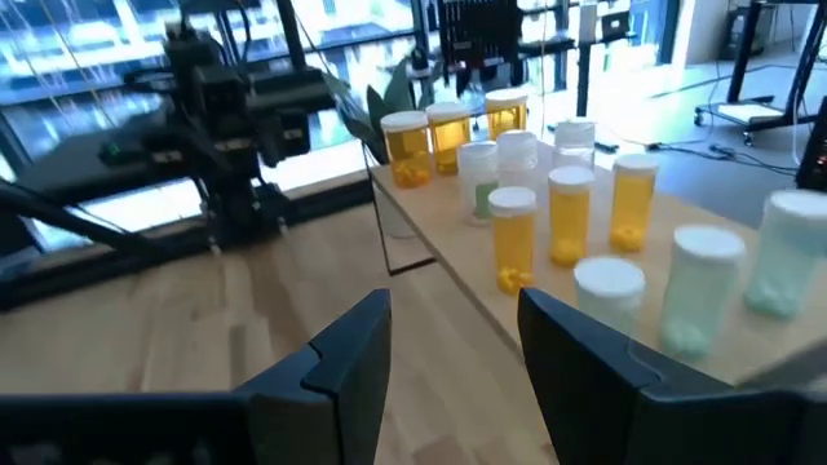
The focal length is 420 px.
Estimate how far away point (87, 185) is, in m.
0.874
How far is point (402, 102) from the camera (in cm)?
58.8
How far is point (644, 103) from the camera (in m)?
3.768
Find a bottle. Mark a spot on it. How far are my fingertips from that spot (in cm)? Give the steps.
Where the fingertips would meet: at (461, 304), depth ≈ 10.9 cm
Bottle: at (794, 225), depth ≈ 18.9 cm
Forward = object depth - fingertip depth = 18.9 - 10.9 = 8.0 cm
Right of the fingertips ≈ 15.9 cm
Down from the fingertips ≈ -2.2 cm
Distance = √(forward² + right² + down²) = √(8.0² + 15.9² + (-2.2)²) = 17.9 cm
